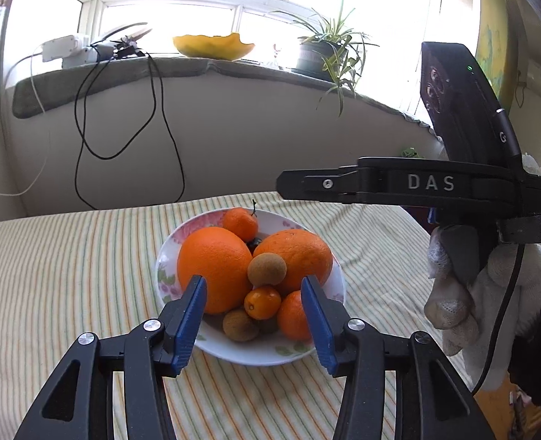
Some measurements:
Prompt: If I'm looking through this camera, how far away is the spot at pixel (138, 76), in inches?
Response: ~12.0 in

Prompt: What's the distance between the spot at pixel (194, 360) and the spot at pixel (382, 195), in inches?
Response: ~6.8 in

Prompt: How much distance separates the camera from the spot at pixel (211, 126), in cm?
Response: ~43.7 cm

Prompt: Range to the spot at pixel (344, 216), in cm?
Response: ~36.6 cm

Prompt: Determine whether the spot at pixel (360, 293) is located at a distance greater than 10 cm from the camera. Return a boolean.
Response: true

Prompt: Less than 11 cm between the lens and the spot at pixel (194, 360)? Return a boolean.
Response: false

